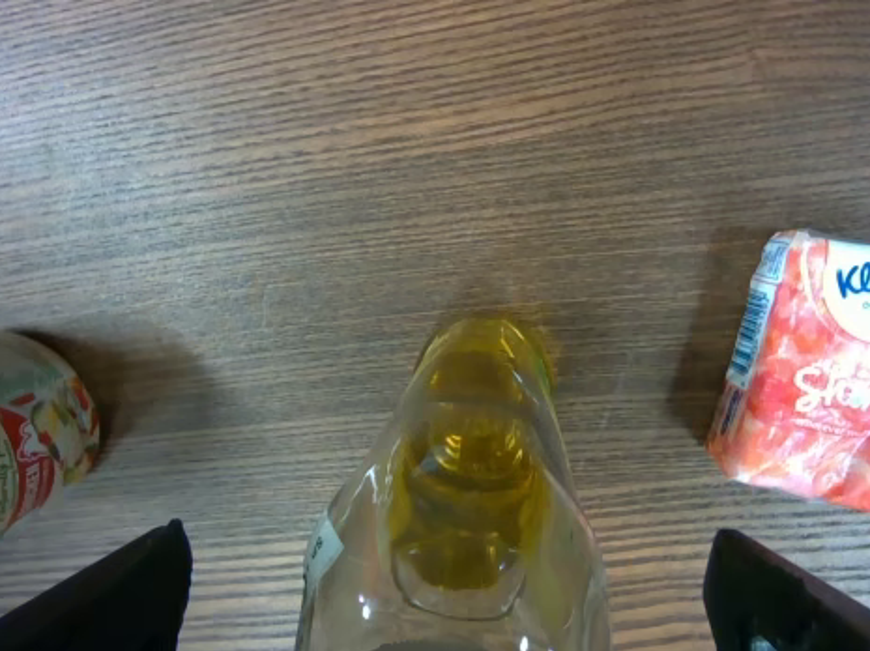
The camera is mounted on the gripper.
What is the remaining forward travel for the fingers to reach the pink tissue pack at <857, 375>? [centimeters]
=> 7.5 cm
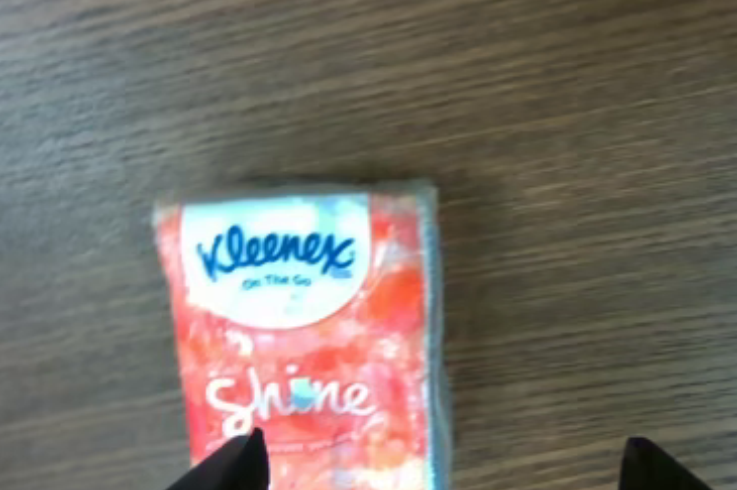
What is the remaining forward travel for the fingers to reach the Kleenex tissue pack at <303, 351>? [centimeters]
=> 3.4 cm
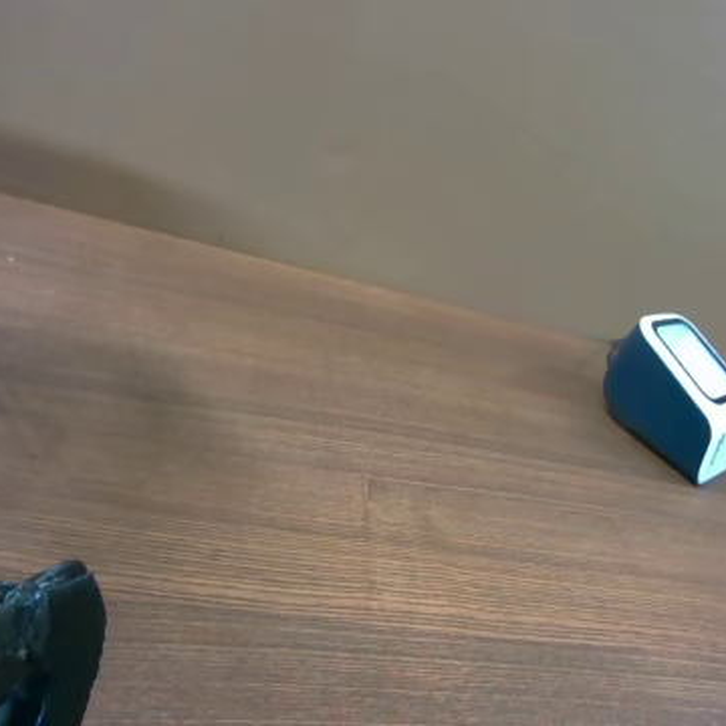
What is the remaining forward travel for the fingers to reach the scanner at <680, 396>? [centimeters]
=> 36.7 cm
